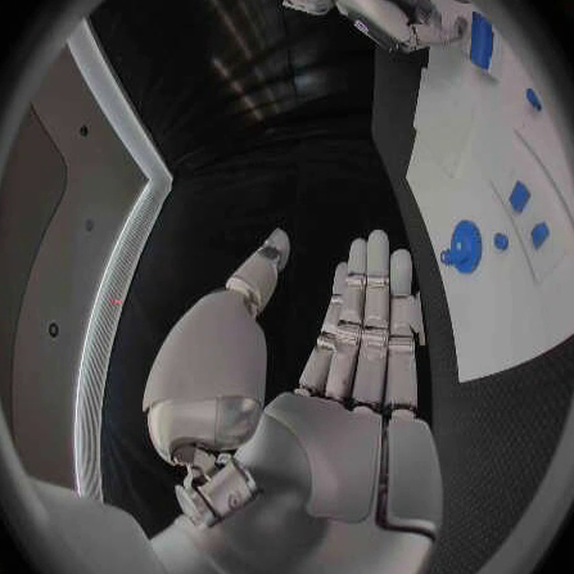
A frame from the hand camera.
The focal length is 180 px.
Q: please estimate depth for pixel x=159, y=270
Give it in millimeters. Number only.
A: 826
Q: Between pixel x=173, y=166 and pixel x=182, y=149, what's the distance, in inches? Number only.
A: 8.4
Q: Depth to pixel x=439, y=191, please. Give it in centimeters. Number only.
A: 18.3
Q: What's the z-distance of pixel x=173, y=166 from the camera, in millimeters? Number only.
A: 1181
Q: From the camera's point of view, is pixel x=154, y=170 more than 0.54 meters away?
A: yes
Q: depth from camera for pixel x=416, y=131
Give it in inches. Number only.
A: 7.9
